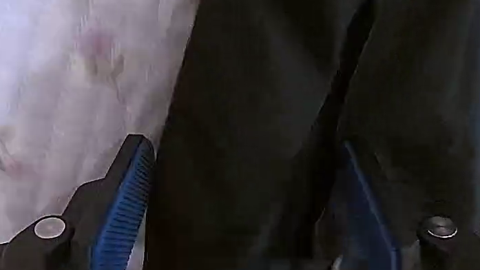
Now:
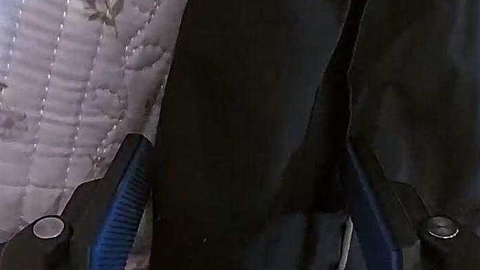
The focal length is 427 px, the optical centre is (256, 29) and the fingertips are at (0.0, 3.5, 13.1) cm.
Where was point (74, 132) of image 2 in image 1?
[78, 172]
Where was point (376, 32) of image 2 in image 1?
[368, 88]
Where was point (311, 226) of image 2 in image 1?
[296, 267]
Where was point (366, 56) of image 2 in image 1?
[357, 110]
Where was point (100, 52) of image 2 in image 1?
[99, 107]
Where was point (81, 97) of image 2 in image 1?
[84, 144]
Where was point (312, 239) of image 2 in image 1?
out of view
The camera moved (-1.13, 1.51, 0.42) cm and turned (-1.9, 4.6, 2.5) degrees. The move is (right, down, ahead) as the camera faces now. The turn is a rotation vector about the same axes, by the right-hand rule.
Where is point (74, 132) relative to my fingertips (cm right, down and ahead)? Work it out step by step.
In image 1: (78, 172)
Lens distortion: too large to triangulate
Estimated depth ≈ 11.2 cm
Right of the camera ≈ -5.2 cm
Down from the camera ≈ 2.9 cm
From the fingertips = (right, down, depth) − fingertips = (-5.2, 2.9, 11.2) − (0.0, 3.5, 13.1) = (-5.2, -0.6, -1.9) cm
Would the fingertips close on that exact spot? no
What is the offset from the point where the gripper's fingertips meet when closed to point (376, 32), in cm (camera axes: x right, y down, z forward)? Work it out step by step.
In image 1: (368, 88)
Lens distortion: small
Corrected for the turn = (368, 88) rotated by (1.9, -4.6, -2.5) degrees = (334, 69)
Disparity in x = 334 − 376 = -42 px
Pixels from centre = 334 − 256 = 78 px
Depth = (focal length × move right − pixels from centre × move ahead) / disparity = (427 × (-1.13) − 78 × 0.42) / (-42) = (-482.51 − 32.76) / (-42) = -515.27 / (-42) = 12.3 cm
Right of the camera = (x − centre x) × depth / focal length = (376 − 256) × 12.3 / 427 = 3.5 cm
Down from the camera = (y − centre y) × depth / focal length = (32 − 29) × 12.3 / 427 = 0.1 cm
From the fingertips = (right, down, depth) − fingertips = (3.5, 0.1, 12.3) − (0.0, 3.5, 13.1) = (3.5, -3.4, -0.8) cm
Would the fingertips close on that exact spot? no
